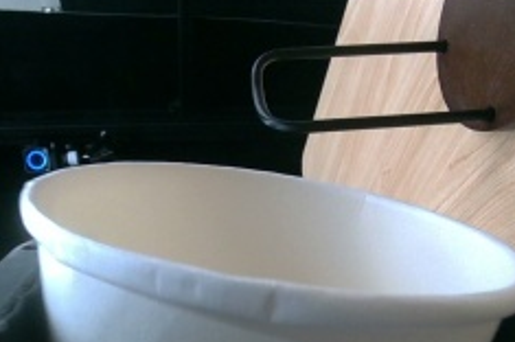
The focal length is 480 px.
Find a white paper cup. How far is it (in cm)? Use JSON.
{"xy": [277, 308], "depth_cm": 4.9}
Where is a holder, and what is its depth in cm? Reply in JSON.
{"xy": [513, 44], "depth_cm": 22.7}
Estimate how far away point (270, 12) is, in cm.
130.8
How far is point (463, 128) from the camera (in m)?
0.290
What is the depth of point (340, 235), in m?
0.118
